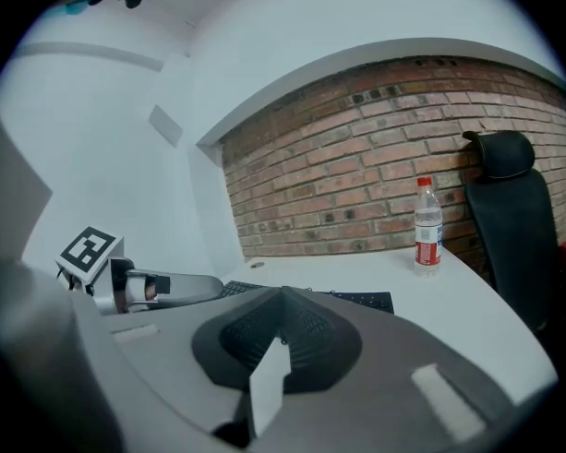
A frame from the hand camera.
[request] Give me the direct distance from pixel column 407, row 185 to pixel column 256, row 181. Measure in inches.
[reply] Approximately 26.1 in.
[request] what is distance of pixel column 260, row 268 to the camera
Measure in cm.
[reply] Approximately 62.5 cm.
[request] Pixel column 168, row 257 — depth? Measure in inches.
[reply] Approximately 24.0 in.
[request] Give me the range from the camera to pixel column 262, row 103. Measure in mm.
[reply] Approximately 498 mm.
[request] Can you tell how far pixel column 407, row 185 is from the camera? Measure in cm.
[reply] Approximately 38.2 cm.
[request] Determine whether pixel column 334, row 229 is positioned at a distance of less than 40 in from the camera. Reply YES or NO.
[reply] YES.
